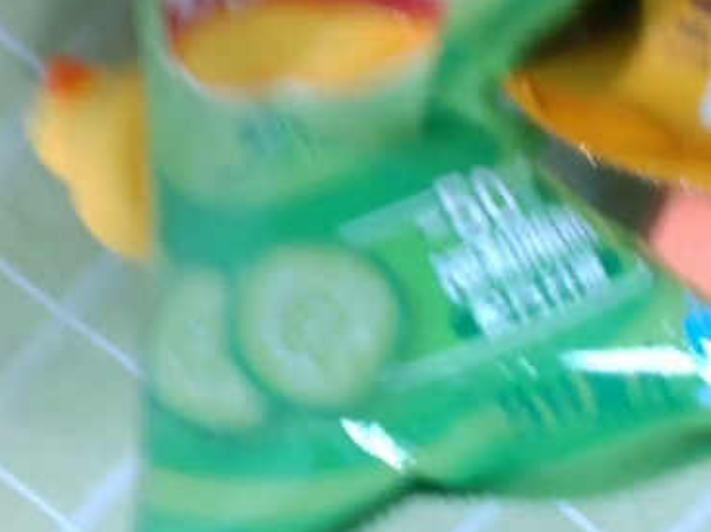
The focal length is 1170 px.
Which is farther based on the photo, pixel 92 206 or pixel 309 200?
pixel 92 206

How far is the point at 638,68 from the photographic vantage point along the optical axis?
22.9 centimetres

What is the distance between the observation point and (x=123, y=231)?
269 mm

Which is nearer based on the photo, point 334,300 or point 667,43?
point 334,300

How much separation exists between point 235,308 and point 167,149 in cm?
3.2

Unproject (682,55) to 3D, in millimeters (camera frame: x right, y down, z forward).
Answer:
(62, -40, 224)

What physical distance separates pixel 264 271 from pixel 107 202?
0.273 feet

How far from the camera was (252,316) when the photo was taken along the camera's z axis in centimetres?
19.6

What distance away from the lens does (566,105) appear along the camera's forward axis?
0.240 meters

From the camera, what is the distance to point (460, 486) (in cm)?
19.6

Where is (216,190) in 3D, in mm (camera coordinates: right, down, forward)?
(-23, -13, 199)

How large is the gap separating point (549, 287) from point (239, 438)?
0.059 m

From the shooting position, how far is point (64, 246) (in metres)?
0.312

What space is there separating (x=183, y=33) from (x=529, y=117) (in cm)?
7.3

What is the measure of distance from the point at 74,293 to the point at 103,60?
0.201ft

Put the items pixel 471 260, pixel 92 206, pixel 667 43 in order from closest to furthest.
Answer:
pixel 471 260 → pixel 667 43 → pixel 92 206

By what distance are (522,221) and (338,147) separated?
33mm

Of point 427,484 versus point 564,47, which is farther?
point 564,47

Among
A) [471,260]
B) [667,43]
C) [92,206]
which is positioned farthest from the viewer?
[92,206]

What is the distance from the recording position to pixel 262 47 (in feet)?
0.653

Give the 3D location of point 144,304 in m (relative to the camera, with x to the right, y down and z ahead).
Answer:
(-0.056, 0.010, 0.312)

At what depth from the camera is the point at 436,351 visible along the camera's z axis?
189 mm

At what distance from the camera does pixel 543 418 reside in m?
0.191
